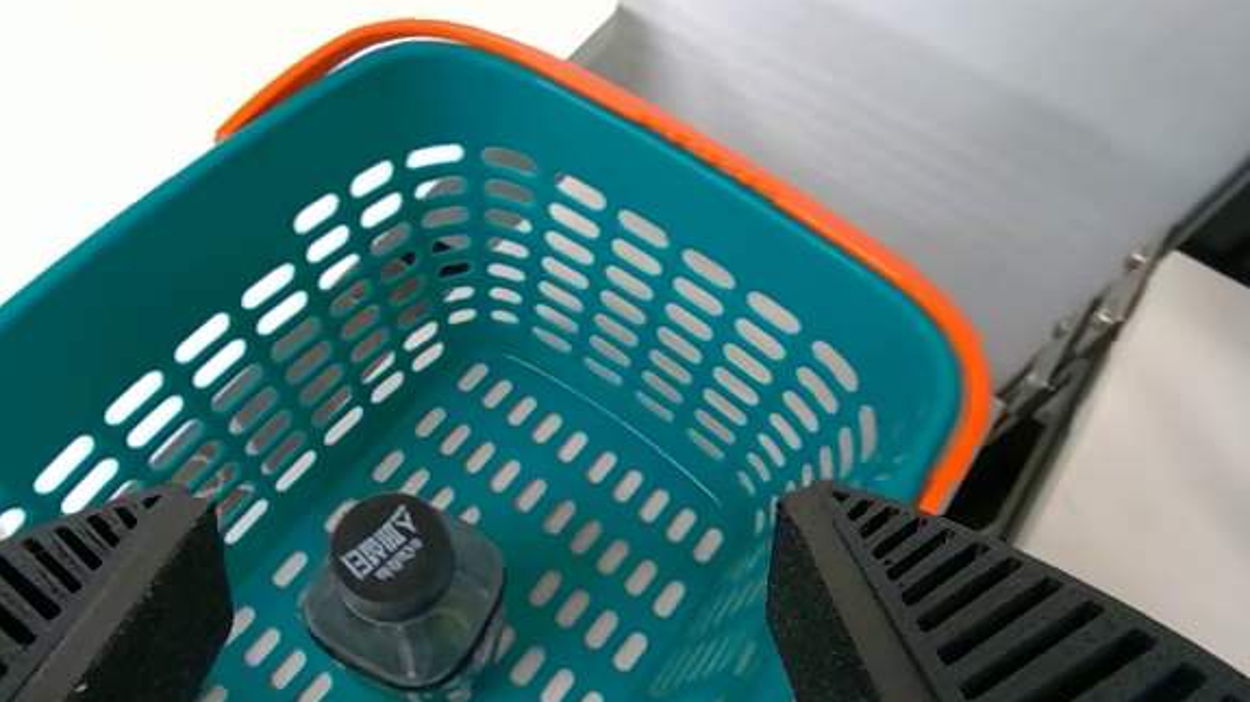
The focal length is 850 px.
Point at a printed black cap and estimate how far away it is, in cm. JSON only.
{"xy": [392, 548], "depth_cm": 27.2}
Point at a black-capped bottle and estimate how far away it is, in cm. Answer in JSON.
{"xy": [403, 603], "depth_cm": 26.6}
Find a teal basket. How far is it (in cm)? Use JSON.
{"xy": [451, 283], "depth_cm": 44.1}
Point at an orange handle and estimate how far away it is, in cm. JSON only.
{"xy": [953, 461], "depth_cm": 25.3}
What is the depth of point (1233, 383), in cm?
34.5
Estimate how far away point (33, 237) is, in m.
0.488
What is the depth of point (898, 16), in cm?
54.7
